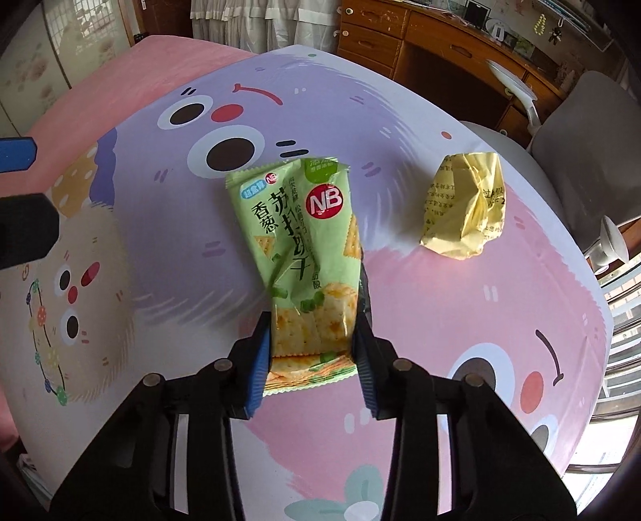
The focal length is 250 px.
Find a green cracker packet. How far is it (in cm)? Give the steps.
Location: (292, 209)
Edges: (262, 280), (360, 261)
Size in the image = sqrt((360 - 262)**2 + (280 - 261)**2) = 100 px
True size ~ 4.9 cm
Depth = focal length * true size / size in the image = 250 * 4.9 / 100 = 12.2 cm
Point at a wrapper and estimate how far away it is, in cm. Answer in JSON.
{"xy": [466, 196], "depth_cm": 13.6}
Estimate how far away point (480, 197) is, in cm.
13.0
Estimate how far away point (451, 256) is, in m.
0.156
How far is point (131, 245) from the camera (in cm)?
15.6
